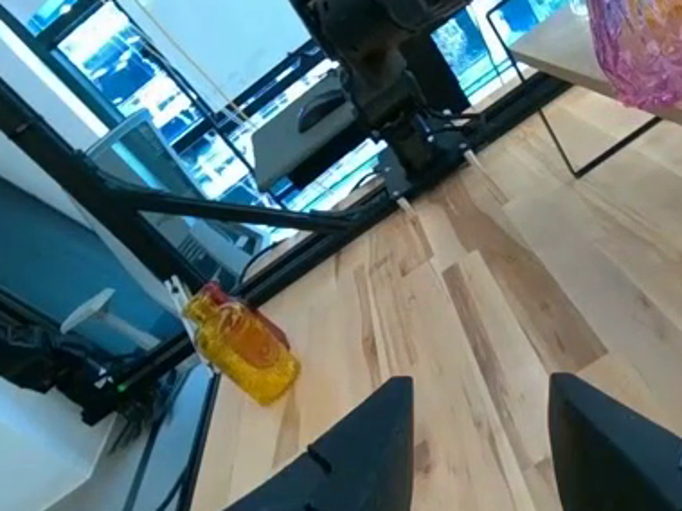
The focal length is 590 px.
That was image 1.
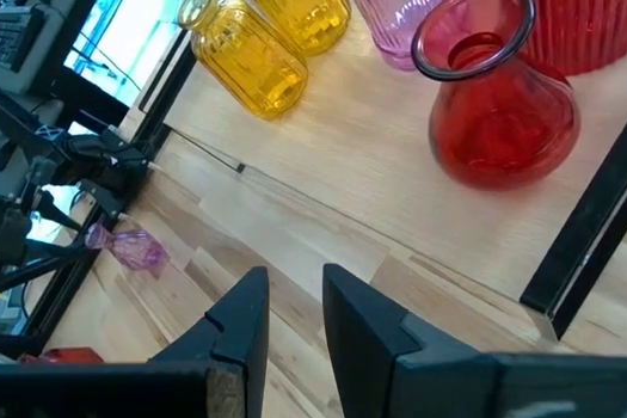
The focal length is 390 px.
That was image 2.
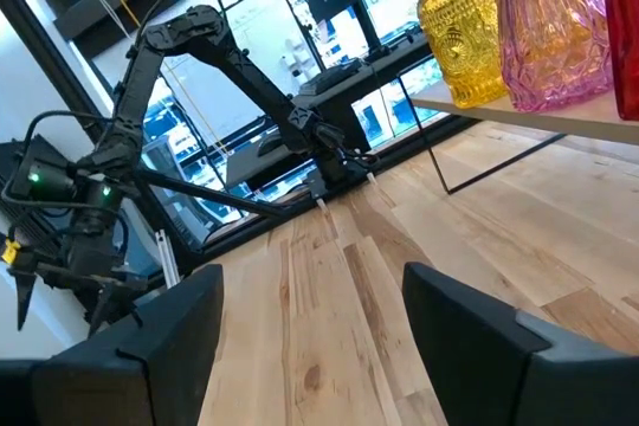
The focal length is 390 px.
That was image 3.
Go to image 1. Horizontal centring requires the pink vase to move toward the left.
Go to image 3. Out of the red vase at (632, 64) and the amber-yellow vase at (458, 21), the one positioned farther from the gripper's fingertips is the amber-yellow vase.
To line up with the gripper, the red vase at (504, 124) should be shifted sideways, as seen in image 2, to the left.
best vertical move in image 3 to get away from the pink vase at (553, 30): down
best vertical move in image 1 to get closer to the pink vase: up
